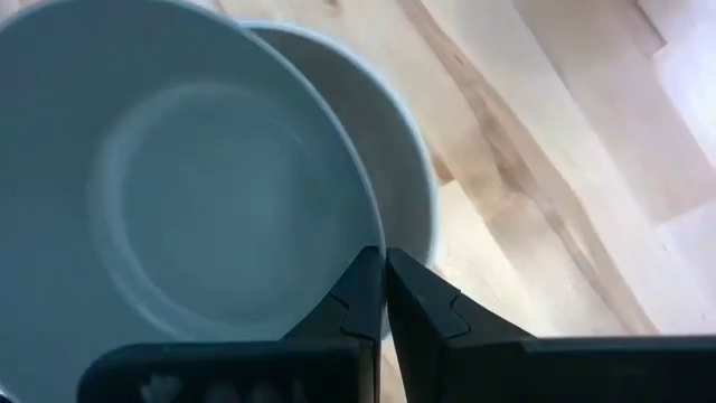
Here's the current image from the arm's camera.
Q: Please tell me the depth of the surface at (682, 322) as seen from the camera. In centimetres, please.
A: 23.7 centimetres
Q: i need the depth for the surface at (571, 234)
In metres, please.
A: 0.243 metres
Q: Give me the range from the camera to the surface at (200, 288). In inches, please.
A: 6.4 inches
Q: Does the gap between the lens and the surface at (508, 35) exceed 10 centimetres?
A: yes
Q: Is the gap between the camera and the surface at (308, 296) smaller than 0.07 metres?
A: no
